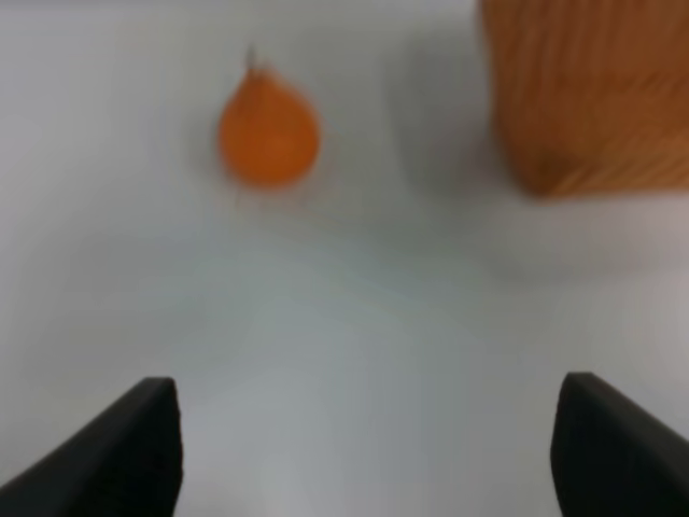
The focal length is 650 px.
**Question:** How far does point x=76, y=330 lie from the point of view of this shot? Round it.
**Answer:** Roughly 44 cm

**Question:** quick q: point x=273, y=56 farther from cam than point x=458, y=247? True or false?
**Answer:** True

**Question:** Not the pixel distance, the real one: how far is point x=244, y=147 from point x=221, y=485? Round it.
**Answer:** Roughly 24 cm

